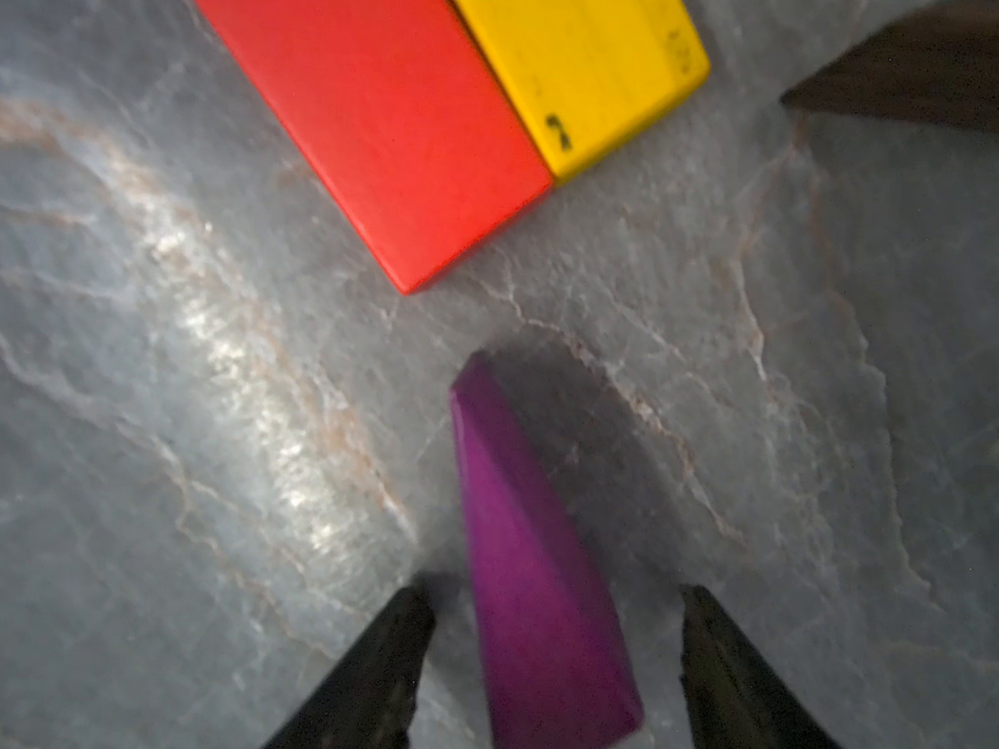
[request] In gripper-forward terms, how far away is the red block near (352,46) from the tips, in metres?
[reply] 0.015
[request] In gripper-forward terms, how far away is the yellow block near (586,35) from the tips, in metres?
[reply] 0.019
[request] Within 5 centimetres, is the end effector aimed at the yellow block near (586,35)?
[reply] Nope
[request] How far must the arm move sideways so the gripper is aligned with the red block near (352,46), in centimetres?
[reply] 2.9 to the left
